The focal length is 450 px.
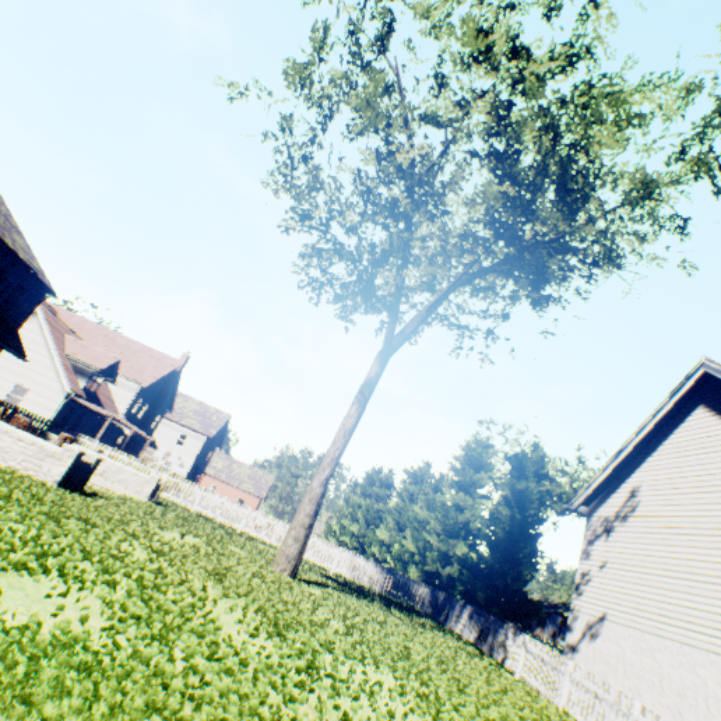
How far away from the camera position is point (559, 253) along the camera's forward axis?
18.7m

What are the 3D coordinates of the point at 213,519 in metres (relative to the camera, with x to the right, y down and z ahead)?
(-8.45, 9.04, 25.82)

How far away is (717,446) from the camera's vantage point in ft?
41.5

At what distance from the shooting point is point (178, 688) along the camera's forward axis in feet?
14.1

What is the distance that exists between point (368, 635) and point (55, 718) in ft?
24.9

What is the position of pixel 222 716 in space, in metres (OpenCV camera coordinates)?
(-1.27, 3.26, 4.20)

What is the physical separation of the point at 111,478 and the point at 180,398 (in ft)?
141

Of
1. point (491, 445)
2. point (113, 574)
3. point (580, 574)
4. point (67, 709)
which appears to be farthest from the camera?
point (491, 445)

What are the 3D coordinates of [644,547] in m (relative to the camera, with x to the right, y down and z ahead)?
(8.52, 5.57, 13.63)

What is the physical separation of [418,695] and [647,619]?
9.20 m

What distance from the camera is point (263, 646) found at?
6215 millimetres

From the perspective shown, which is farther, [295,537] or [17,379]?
[17,379]

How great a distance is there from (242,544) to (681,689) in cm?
1400

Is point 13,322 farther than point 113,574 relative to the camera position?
Yes

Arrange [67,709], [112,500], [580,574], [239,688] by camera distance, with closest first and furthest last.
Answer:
1. [67,709]
2. [239,688]
3. [112,500]
4. [580,574]

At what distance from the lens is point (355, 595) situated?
58.1ft

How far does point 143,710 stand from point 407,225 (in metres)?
16.0

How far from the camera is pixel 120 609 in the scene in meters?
5.48

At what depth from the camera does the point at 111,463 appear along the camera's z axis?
20588 millimetres

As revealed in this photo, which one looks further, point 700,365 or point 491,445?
point 491,445

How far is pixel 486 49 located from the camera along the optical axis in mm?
13790

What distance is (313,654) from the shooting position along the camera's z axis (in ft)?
21.9

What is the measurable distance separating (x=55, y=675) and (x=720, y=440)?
50.6ft
